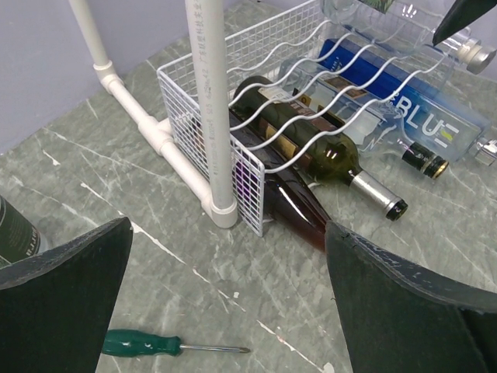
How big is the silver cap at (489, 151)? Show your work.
Real size ≈ 3.1 cm
Edge pixels: (479, 140), (496, 158)
Size in the image = √((496 − 479)² + (158 − 140)²) = 25 px
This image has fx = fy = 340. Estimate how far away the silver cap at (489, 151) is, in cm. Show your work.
Distance from the camera = focal length × real size ÷ size in the image = 340 × 3.1 ÷ 25 = 42.2 cm
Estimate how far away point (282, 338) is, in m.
0.36
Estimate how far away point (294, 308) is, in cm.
38.3
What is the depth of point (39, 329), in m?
0.08
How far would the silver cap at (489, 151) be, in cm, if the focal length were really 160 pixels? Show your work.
Distance from the camera = focal length × real size ÷ size in the image = 160 × 3.1 ÷ 25 = 19.8 cm
